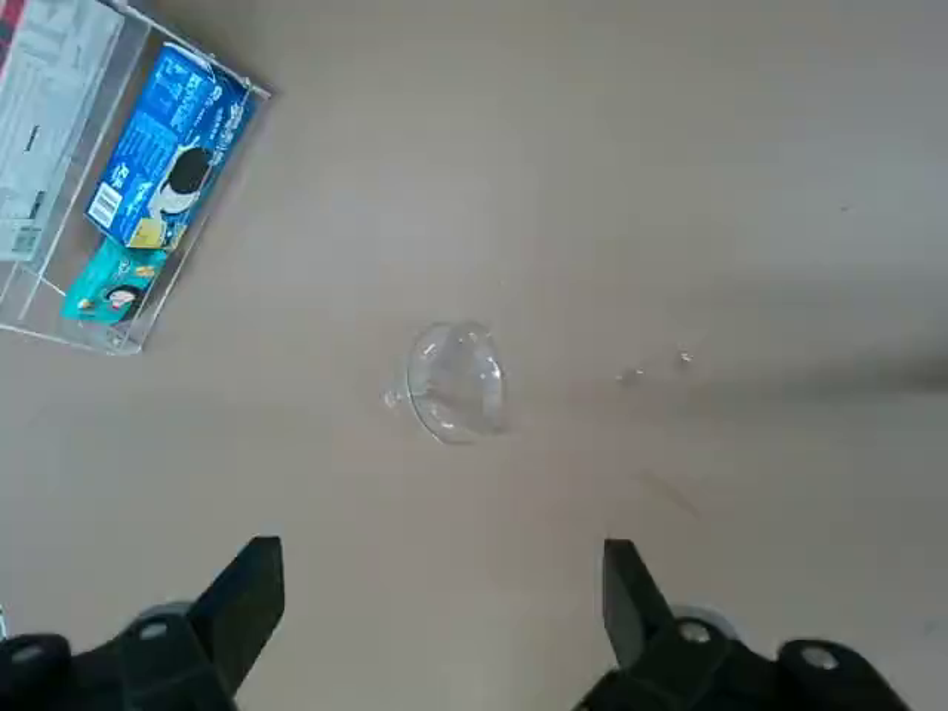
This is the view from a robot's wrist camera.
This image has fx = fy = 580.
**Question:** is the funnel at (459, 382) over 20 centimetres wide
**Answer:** no

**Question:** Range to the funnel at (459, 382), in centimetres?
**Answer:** approx. 56.9 centimetres

